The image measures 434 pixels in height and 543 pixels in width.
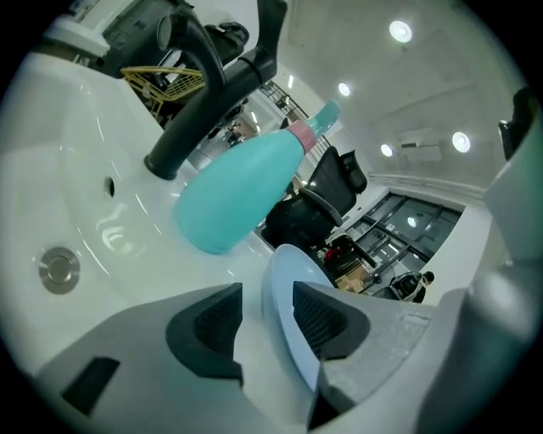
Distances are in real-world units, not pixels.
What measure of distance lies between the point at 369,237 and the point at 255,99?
6826 millimetres

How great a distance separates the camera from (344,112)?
3880 millimetres

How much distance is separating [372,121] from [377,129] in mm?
361

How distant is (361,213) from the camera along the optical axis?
4457 mm

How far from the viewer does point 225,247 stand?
12.5 centimetres

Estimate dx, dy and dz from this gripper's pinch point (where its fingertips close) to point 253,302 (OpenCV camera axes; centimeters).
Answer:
(-2.7, 3.9, 1.5)

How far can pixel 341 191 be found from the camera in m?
0.832

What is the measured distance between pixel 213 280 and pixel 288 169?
0.406ft

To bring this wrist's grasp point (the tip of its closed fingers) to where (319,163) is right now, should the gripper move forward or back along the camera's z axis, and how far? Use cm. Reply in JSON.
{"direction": "forward", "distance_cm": 59.3}

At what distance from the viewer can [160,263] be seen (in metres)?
0.078

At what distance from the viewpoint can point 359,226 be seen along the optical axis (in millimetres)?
4344

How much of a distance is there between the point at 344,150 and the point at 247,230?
6.250 metres

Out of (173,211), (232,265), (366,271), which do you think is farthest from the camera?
(366,271)

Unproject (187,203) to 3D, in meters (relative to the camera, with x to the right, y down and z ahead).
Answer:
(-0.078, -0.014, 0.109)

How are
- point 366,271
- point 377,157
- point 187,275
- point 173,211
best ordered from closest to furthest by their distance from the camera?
point 187,275 < point 173,211 < point 366,271 < point 377,157

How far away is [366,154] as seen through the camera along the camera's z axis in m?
4.440

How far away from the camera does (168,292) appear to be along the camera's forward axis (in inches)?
2.84

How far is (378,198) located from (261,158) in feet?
19.770

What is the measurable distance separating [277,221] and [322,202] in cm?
22.8

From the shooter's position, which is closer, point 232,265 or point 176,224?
point 176,224

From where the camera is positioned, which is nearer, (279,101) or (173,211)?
(173,211)

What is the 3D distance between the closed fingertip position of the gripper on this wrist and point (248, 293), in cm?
4.8

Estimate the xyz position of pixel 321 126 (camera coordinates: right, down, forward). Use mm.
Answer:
(51, -93, 109)

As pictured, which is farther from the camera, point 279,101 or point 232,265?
point 279,101

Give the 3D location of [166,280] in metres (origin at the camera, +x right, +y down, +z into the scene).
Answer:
(-0.077, 0.046, 0.074)

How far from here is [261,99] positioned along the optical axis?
4.162 meters

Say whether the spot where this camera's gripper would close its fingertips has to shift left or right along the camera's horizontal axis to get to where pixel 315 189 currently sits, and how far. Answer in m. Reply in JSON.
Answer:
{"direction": "right", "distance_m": 0.257}
